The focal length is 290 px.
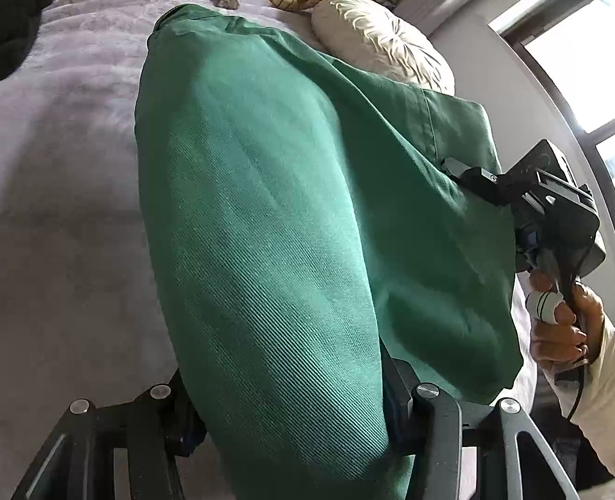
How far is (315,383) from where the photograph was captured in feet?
0.23

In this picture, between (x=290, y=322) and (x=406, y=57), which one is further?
(x=406, y=57)

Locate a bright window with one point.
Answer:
(609, 95)

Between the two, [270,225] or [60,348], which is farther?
[60,348]

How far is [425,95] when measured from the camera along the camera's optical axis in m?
0.20

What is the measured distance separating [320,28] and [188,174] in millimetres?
548

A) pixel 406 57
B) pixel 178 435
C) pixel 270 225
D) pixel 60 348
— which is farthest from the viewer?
pixel 406 57

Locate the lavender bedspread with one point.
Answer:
[34, 202]

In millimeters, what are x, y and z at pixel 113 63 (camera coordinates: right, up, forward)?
(-223, 221, 223)

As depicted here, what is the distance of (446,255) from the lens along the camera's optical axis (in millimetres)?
162

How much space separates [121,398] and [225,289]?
165mm

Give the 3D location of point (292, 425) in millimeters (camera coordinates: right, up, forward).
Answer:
(-3, -44, 63)

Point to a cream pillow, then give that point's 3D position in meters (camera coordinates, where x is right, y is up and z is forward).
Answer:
(385, 43), at (0.146, 0.375, 0.408)

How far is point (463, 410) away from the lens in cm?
6.8

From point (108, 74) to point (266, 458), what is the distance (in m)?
0.35

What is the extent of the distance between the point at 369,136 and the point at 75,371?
10.09 inches

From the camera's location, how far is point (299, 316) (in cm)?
7.6

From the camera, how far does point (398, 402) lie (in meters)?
0.07

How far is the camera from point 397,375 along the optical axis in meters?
0.09

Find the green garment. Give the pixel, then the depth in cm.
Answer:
(272, 231), 8.5 cm

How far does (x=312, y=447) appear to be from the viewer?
0.06 m
